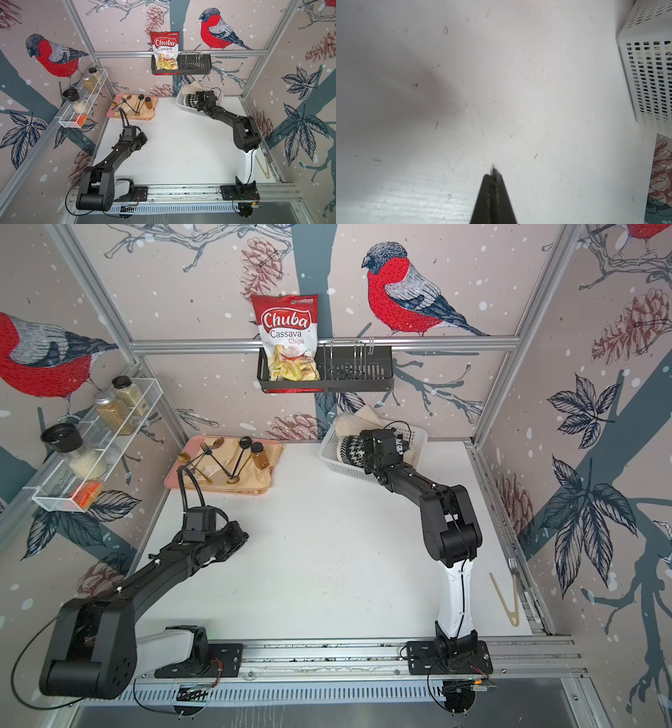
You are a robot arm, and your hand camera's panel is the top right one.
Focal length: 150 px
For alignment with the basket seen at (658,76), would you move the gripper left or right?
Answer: right
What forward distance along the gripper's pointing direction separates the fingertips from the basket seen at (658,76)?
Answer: approximately 223 mm
